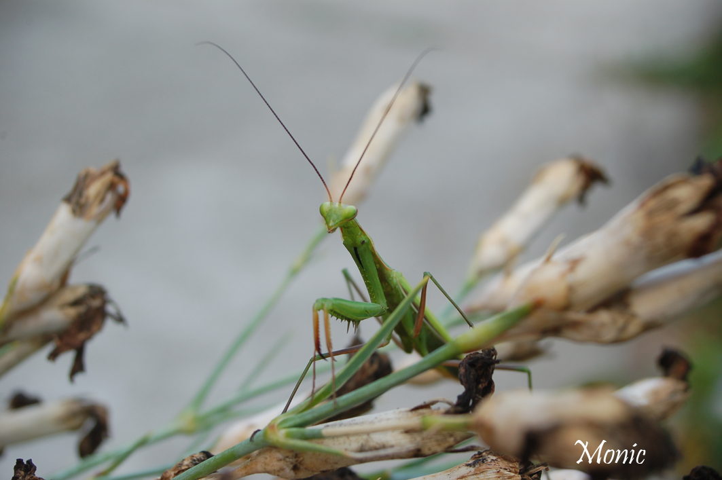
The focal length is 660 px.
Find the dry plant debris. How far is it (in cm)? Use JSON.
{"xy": [534, 210], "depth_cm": 11.0}
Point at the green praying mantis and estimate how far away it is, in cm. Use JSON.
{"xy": [370, 270], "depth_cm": 8.9}
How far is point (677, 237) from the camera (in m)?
0.08
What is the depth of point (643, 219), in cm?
7.7
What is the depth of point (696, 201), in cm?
7.7
